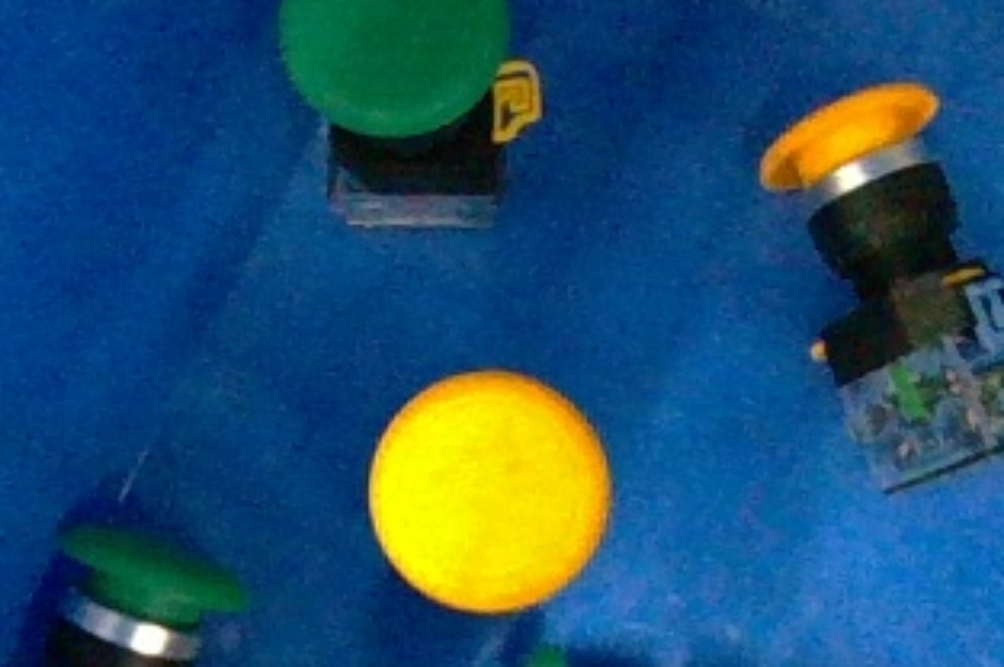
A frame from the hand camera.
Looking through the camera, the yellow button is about 20.0 centimetres away.
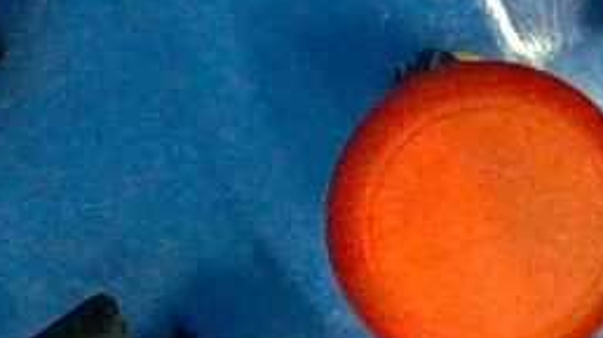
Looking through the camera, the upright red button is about 10.5 centimetres away.
